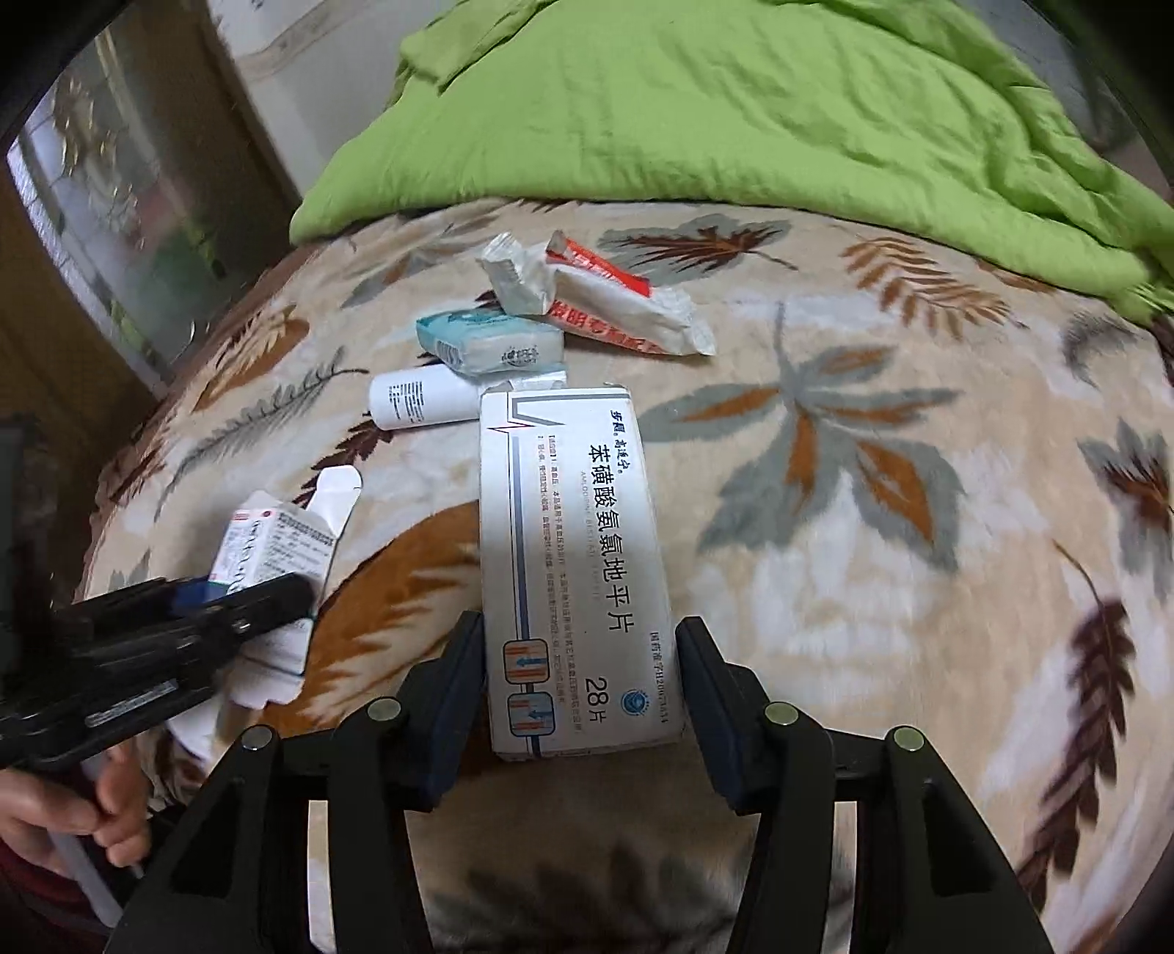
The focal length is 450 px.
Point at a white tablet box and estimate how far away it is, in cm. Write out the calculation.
Location: (577, 565)
Opposite edges: (482, 577), (662, 560)
Size in the image = √((662 - 482)² + (577 - 560)²) = 181 px
Actual size ≈ 4.8 cm
Depth = focal length × actual size / size in the image = 450 × 4.8 / 181 = 11.9 cm
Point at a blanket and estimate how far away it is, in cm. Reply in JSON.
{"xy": [880, 587], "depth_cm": 13.0}
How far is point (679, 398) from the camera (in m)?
0.199
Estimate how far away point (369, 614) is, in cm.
16.4
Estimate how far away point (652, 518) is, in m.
0.126
